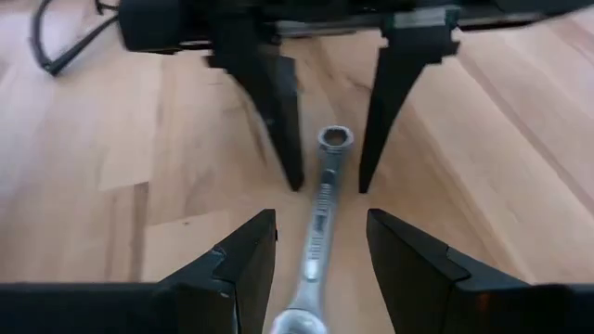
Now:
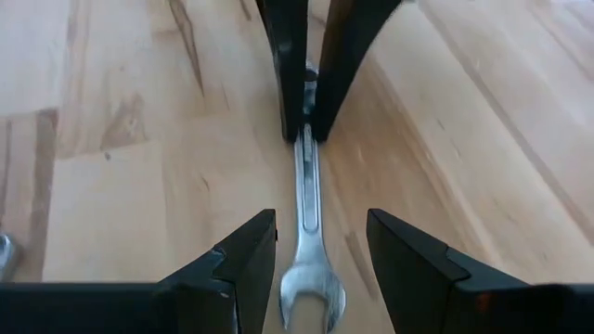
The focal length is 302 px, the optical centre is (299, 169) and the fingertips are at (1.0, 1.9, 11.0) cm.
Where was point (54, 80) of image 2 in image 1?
[146, 158]
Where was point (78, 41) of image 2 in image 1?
[164, 124]
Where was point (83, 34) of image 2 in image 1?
[168, 119]
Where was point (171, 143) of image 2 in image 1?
[238, 212]
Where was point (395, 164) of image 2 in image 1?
[447, 229]
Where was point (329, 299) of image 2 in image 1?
out of view
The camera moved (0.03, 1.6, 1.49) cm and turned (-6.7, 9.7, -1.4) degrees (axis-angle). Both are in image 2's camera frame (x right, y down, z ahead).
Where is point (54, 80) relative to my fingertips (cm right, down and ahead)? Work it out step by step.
In image 1: (146, 158)
Lens distortion: small
Corrected for the turn = (146, 158) rotated by (6.7, -9.7, 1.4) degrees = (73, 114)
Shift in y = 114 - 80 = 34 px
Pixels from centre = 114 - 169 = -55 px
Depth = (focal length * move down - pixels from centre * move ahead) / shift = (302 * 1.6 - (-55) * 1.49) / 34 = (483.2 - (-81.95)) / 34 = 565.15 / 34 = 16.6 cm
Right of the camera: about -13.7 cm
Down from the camera: about -5.0 cm
Offset = (right, down, depth) - fingertips = (-13.7, -5.0, 16.6) - (1.0, 1.9, 11.0) = (-14.7, -6.9, 5.6) cm
Between the fingers? no
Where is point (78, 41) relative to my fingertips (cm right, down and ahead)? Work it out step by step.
In image 1: (164, 124)
Lens distortion: small
Corrected for the turn = (164, 124) rotated by (6.7, -9.7, 1.4) degrees = (94, 76)
Shift in y = 76 - 41 = 35 px
Pixels from centre = 76 - 169 = -93 px
Depth = (focal length * move down - pixels from centre * move ahead) / shift = (302 * 1.6 - (-93) * 1.49) / 35 = (483.2 - (-138.57)) / 35 = 621.77 / 35 = 17.8 cm
Right of the camera: about -13.2 cm
Down from the camera: about -7.7 cm
Offset = (right, down, depth) - fingertips = (-13.2, -7.7, 17.8) - (1.0, 1.9, 11.0) = (-14.2, -9.6, 6.8) cm
Between the fingers? no
